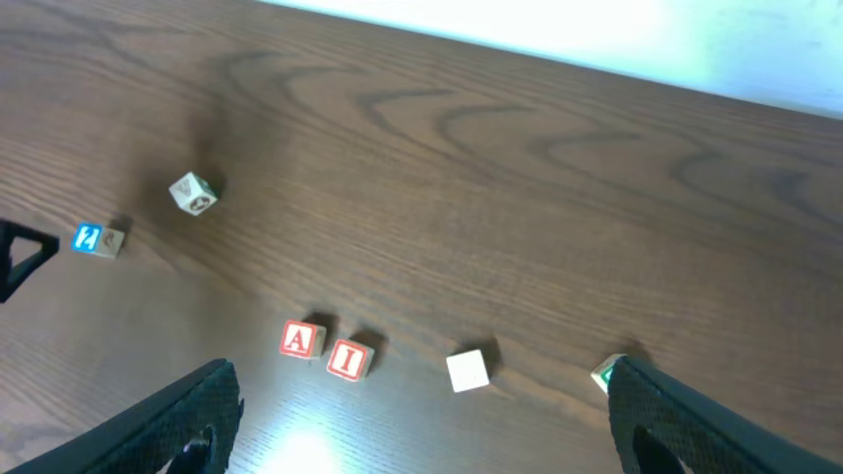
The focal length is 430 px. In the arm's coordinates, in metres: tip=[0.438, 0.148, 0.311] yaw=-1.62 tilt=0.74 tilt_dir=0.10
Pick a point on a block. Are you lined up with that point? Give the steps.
Block: pixel (194, 196)
Going straight down, the gripper lands at: (464, 372)
Offset right in the picture ≈ -0.279 m
Offset up in the picture ≈ 0.174 m
Picture right, in the arm's axes = (cos(yaw), sin(yaw)) = (cos(-1.62), sin(-1.62)) = (-0.049, -0.999)
Picture up, in the arm's axes = (-sin(yaw), cos(yaw)) = (0.999, -0.049)
Move = offset right × picture right + offset up × picture up = -0.279 × (-0.049, -0.999) + 0.174 × (0.999, -0.049) = (0.187, 0.270) m
Goal = tip + move = (0.438, 0.148) + (0.187, 0.270) = (0.625, 0.418) m
Length of the move = √(0.187² + 0.270²) = 0.328 m
Lined up (within 0.02 m)? 0.328 ≥ 0.02, so no
